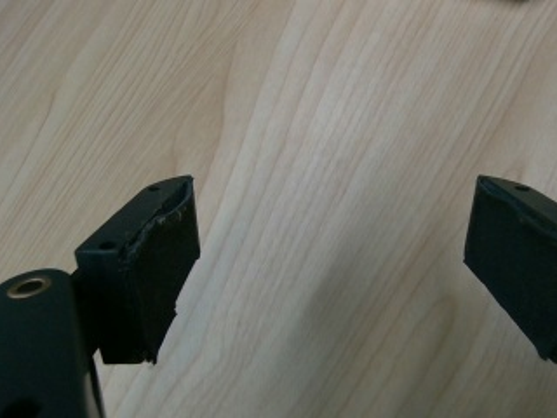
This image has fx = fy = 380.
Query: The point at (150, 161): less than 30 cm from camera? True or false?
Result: true
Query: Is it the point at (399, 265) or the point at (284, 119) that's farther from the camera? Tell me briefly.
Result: The point at (284, 119) is farther.
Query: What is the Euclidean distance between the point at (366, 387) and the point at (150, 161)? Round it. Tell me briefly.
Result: roughly 13 cm
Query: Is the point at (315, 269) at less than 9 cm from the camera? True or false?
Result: false
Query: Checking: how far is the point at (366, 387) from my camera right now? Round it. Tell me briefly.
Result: Somewhere near 12 cm.
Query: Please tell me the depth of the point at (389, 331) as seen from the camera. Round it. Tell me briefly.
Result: It's roughly 12 cm from the lens.
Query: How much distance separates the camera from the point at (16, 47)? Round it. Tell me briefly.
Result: 25 cm.
